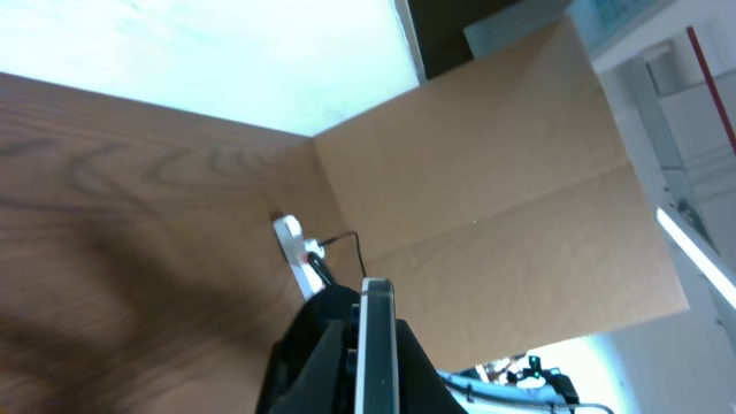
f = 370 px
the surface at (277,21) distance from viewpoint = 0.442 metres
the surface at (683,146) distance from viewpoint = 2.661 metres
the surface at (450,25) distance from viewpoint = 0.980 metres
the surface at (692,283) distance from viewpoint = 3.102 metres
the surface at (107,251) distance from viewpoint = 0.373 metres
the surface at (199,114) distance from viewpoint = 0.624 metres
